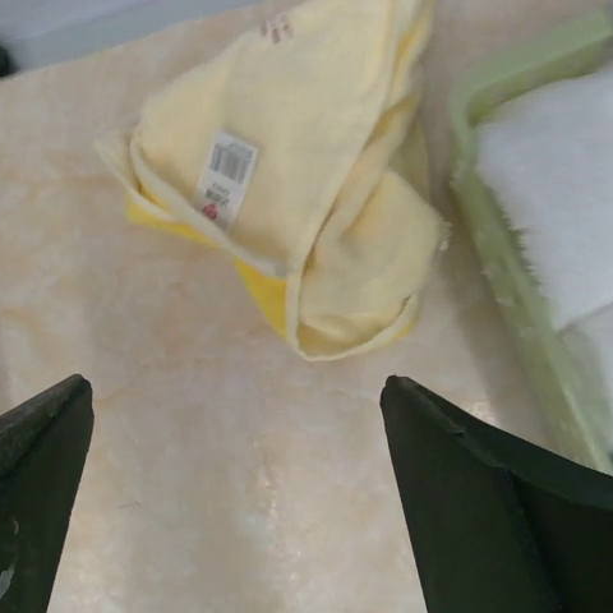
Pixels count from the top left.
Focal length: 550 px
lateral move to align with the white label:
0.8 cm to the left
fingertip plane to the yellow towel located at <268, 162>:
14.4 cm
hand lateral shift for the yellow towel located at <268, 162>:
1.1 cm to the right
the white label depth along approach from the jaw tips:
14.9 cm
